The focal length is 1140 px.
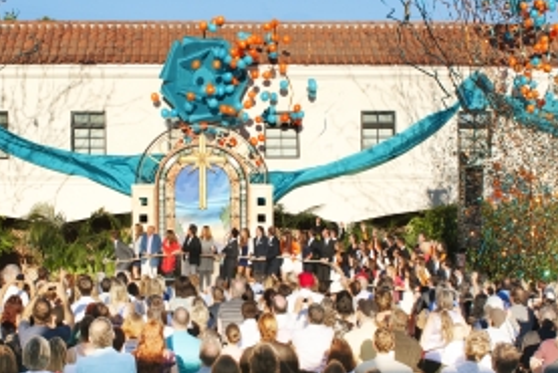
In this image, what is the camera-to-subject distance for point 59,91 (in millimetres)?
26720

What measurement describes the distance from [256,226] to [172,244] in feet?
11.1

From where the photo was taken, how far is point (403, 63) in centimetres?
2727

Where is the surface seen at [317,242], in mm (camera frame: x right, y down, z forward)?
(722, 1074, 21814)

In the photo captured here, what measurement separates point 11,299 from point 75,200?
622 inches

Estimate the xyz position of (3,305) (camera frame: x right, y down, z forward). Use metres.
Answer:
(-2.68, 1.15, 10.90)

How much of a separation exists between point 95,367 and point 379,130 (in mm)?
20278

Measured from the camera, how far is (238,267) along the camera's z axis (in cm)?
2067

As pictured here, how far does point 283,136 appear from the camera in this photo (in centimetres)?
2689

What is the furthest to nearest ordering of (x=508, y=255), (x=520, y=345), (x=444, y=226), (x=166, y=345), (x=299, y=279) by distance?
(x=444, y=226)
(x=508, y=255)
(x=299, y=279)
(x=520, y=345)
(x=166, y=345)

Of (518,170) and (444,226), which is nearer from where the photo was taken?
(518,170)

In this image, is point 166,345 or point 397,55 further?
point 397,55

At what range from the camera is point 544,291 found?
14.0 metres

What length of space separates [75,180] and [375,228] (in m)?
6.98

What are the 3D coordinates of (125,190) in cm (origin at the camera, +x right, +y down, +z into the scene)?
(-349, 9, 2591)

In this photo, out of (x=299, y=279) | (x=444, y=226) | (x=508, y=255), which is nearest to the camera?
(x=299, y=279)

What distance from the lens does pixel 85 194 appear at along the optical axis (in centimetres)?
2618

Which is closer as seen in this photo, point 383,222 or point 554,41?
point 554,41

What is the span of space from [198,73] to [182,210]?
309 centimetres

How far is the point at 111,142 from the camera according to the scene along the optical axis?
26.7 metres

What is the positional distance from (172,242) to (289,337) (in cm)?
1187

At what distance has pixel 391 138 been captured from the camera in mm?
26715

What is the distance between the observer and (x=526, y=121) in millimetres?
22233
